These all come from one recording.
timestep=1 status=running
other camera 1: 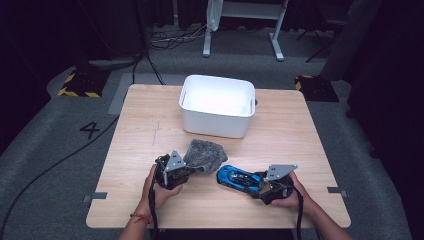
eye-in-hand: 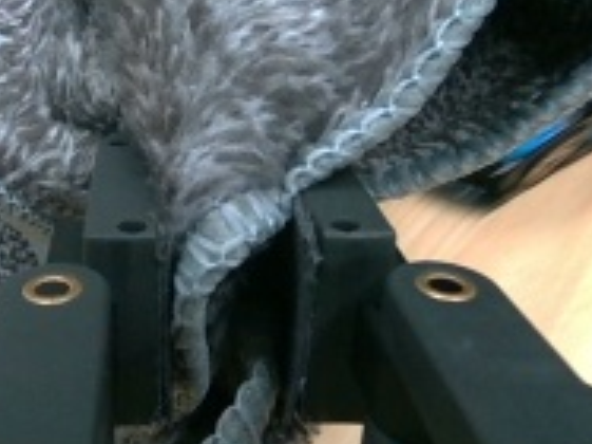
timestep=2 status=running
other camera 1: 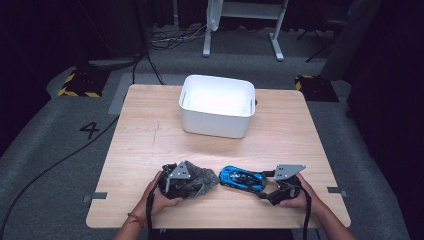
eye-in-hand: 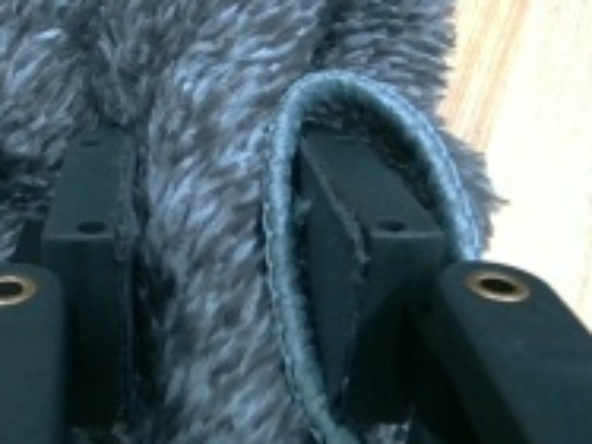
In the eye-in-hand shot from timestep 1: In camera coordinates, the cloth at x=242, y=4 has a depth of 10.0 cm.
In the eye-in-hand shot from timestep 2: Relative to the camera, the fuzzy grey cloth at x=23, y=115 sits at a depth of 10.5 cm.
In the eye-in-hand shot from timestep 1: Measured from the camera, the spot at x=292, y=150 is 9.8 cm away.
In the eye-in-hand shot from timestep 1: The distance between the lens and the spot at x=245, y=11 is 10.0 cm.
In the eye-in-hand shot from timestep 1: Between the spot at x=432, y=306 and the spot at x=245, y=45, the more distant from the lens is the spot at x=245, y=45.
